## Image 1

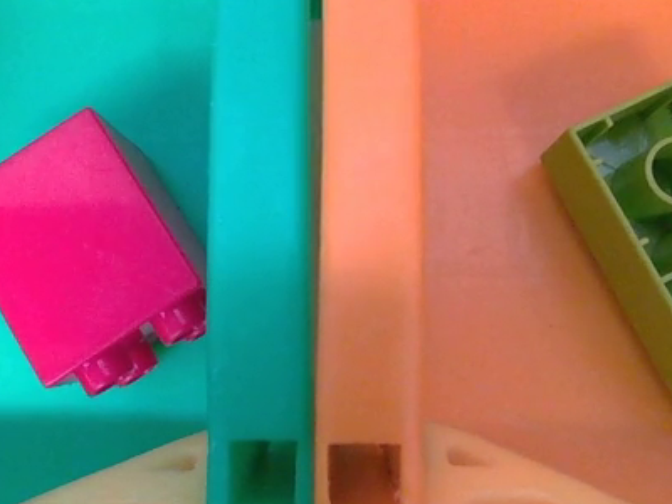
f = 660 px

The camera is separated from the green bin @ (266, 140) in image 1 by 65 millimeters.
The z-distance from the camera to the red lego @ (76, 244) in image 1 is 110 millimeters.
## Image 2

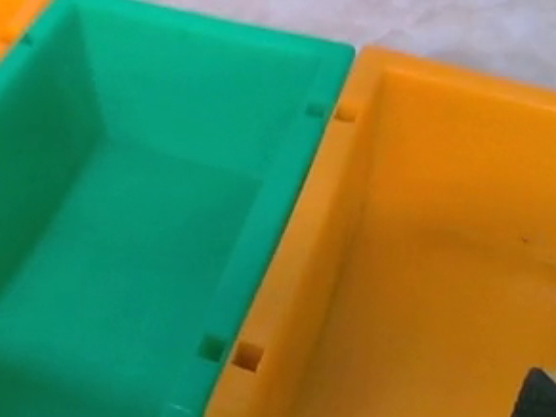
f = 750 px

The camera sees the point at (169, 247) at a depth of 306 millimeters.
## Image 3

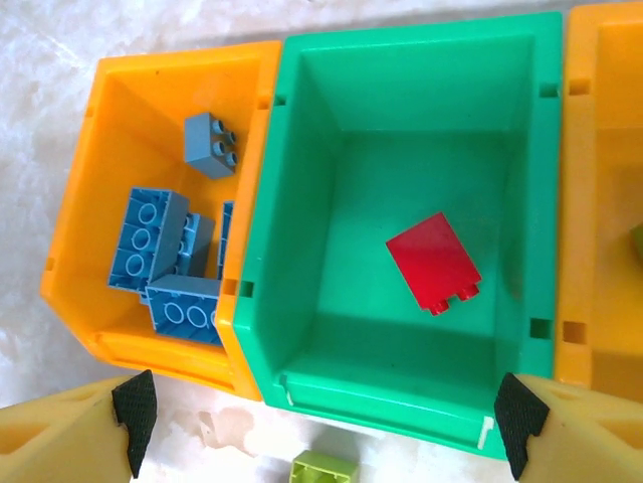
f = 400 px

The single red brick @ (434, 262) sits 191 millimeters from the camera.
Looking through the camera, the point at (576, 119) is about 142 millimeters away.
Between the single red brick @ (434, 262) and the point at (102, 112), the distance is 203 millimeters.
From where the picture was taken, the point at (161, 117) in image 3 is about 266 millimeters away.
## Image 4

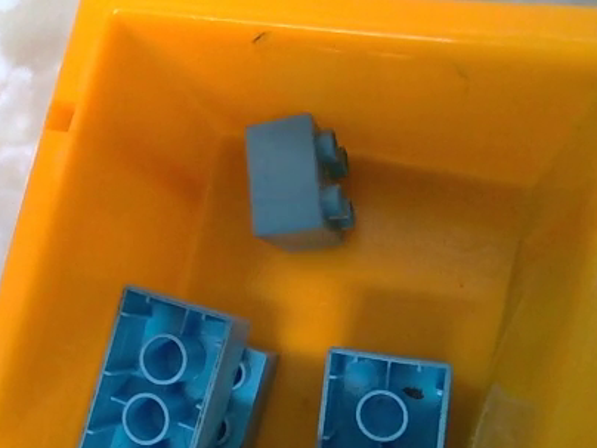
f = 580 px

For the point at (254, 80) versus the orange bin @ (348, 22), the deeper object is the point at (254, 80).
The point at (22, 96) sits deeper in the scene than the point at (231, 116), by 46 millimeters.
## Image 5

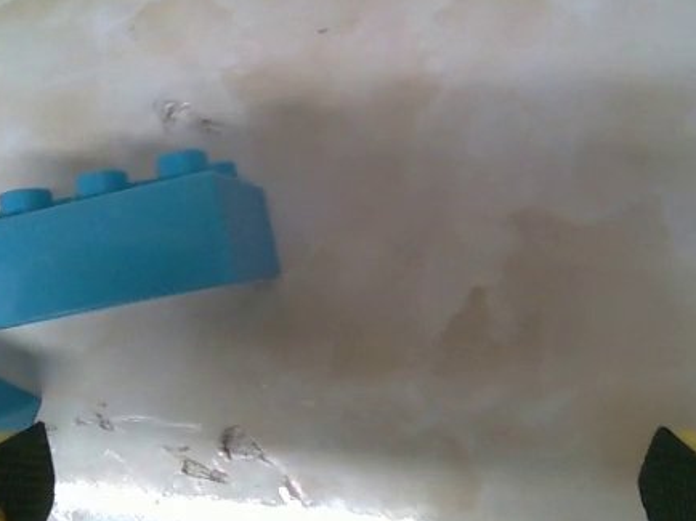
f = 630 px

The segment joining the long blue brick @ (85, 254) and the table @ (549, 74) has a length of 95 millimeters.
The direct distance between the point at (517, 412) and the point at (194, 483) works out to 70 millimeters.
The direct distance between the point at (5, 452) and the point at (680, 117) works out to 129 millimeters.
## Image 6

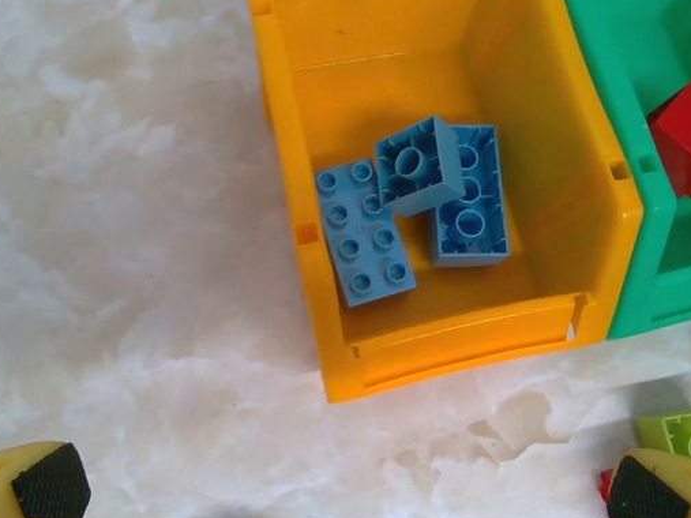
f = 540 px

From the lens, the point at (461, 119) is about 279 millimeters away.
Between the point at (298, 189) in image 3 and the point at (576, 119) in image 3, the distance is 119 millimeters.
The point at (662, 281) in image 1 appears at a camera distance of 122 millimeters.
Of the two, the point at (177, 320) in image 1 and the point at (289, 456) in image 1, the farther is the point at (177, 320) in image 1.
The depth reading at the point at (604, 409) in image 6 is 246 millimeters.
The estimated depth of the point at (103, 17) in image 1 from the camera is 150 millimeters.
